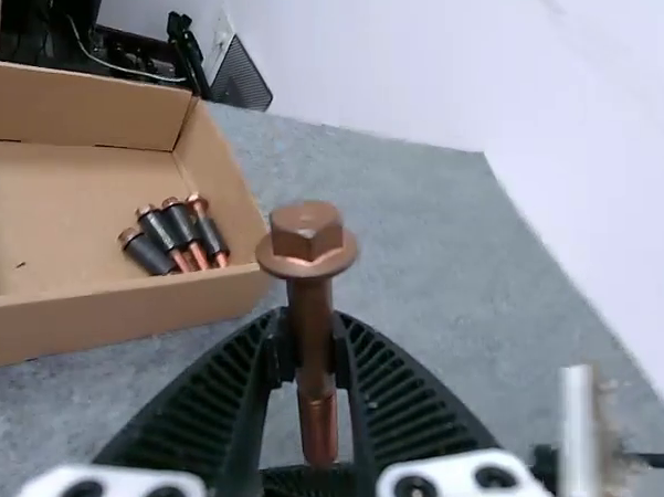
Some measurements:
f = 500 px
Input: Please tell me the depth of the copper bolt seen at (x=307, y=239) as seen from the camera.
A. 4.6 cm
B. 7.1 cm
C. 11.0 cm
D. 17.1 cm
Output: C
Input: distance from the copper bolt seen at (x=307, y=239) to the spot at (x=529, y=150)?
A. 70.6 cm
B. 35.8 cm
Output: A
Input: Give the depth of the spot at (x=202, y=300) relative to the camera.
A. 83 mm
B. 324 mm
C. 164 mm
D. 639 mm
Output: B
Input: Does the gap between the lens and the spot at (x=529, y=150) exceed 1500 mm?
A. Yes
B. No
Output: B
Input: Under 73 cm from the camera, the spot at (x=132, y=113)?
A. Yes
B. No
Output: A
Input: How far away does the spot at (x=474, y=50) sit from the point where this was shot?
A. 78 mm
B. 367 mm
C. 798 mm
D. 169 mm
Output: C
